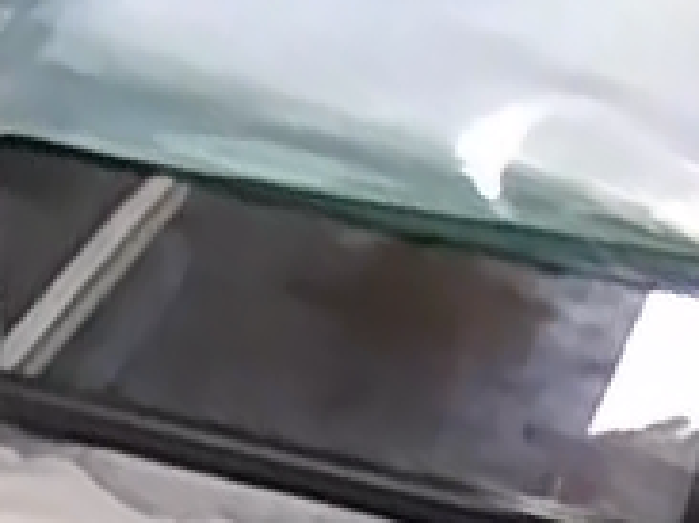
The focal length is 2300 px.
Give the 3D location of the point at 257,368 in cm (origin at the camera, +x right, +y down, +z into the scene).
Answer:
(-1.7, 2.0, 42.1)

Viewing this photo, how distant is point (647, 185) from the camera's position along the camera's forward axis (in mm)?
499

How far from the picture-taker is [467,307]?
0.446 metres

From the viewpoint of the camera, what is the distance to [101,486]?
40.4 centimetres

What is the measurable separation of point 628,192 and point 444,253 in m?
0.057

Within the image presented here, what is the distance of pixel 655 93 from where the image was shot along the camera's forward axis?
0.520 meters

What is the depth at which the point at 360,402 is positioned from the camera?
16.49 inches

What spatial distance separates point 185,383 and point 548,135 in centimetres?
12.3

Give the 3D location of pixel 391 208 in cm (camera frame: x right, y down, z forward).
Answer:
(0.9, -1.1, 49.2)

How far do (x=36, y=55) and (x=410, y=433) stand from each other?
0.553 feet

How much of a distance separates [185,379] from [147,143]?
0.117 meters

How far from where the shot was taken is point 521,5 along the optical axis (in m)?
0.556

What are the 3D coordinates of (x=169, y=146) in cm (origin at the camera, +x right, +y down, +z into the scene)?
(-4.0, -2.6, 51.8)

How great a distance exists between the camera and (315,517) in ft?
1.323

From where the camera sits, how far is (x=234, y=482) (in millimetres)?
406

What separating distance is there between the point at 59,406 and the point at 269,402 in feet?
0.122

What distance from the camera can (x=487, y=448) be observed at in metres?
0.410

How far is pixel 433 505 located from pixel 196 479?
42mm
